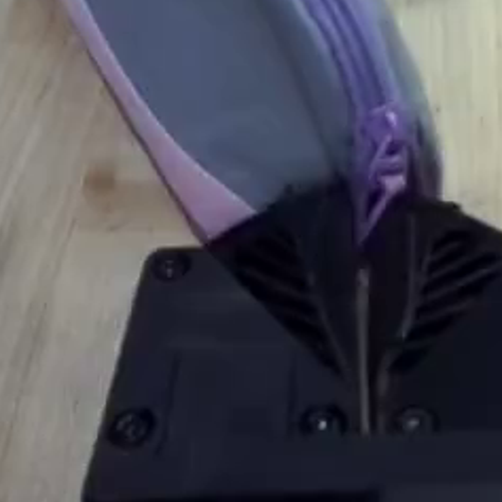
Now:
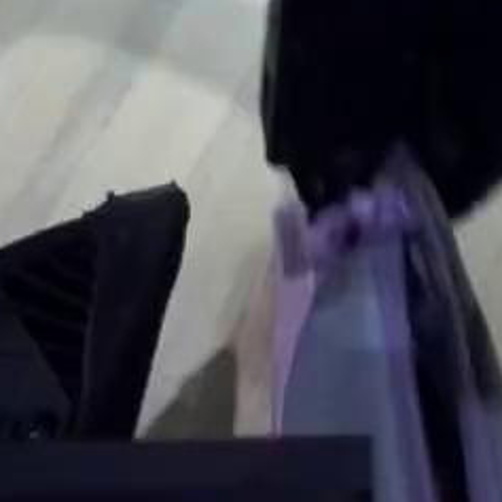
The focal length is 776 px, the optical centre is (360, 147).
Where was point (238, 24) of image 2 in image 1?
out of view
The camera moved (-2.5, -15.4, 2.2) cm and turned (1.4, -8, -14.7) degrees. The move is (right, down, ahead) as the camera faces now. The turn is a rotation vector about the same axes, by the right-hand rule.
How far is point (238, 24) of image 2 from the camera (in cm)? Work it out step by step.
In image 1: out of view, so can't triangulate
Estimated depth ≈ 38.3 cm
